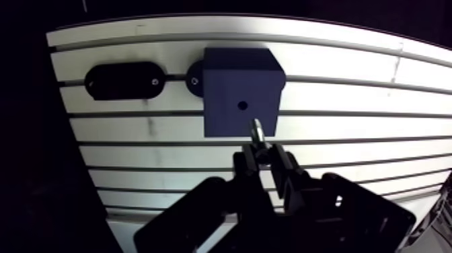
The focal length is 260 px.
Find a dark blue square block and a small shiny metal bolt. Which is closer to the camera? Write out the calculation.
Dark blue square block: pixel (232, 77), depth: about 23.0 cm
Small shiny metal bolt: pixel (257, 130), depth: about 19.9 cm
Compare the depths: 19.9 < 23.0
Closer: small shiny metal bolt
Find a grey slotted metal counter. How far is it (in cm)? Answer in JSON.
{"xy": [349, 94], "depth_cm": 31.9}
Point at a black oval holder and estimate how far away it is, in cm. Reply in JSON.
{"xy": [124, 79], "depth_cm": 28.9}
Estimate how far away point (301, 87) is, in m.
0.313
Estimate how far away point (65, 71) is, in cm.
29.0
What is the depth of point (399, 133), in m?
0.361
